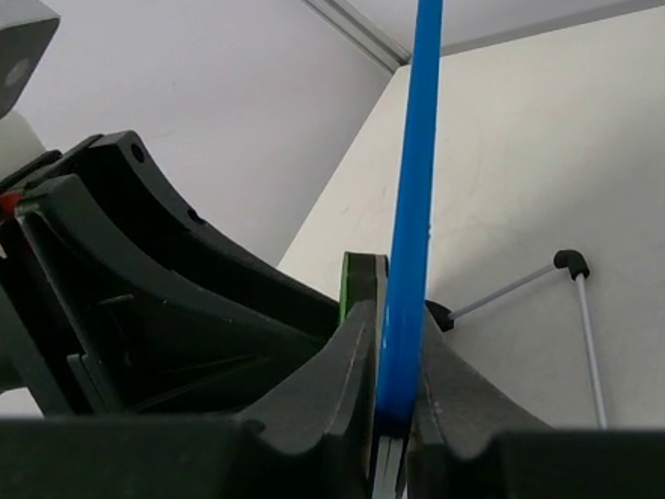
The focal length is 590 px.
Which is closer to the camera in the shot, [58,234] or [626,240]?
[58,234]

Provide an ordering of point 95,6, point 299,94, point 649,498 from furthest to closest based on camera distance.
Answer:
point 299,94 > point 95,6 > point 649,498

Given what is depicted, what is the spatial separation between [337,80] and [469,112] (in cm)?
29.9

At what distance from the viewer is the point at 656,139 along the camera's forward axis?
1.086 feet

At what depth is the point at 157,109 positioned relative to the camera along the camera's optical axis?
2.410ft

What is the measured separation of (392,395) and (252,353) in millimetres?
121

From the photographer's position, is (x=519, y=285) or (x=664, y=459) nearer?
(x=664, y=459)

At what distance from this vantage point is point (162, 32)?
72.1cm

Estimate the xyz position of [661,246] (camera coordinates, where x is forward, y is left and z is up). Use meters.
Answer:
(0.291, -0.172, 0.002)

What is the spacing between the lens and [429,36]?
120mm

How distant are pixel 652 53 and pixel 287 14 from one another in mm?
503

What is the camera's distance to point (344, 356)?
4.13 inches

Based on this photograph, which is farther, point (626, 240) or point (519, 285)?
point (519, 285)

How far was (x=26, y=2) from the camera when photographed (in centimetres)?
18.1

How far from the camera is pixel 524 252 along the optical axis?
38.0cm

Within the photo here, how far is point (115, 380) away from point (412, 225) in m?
0.136

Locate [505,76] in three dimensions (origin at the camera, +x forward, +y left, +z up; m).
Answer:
(0.523, -0.158, 0.158)

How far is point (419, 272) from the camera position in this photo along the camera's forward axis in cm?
9.5

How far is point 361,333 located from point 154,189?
129mm

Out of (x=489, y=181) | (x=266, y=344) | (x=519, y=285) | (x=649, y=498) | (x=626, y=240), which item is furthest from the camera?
(x=489, y=181)

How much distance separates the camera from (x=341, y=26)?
0.776 meters

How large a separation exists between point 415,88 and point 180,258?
0.446 ft

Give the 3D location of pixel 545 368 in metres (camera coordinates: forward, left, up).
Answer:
(0.315, -0.118, -0.066)
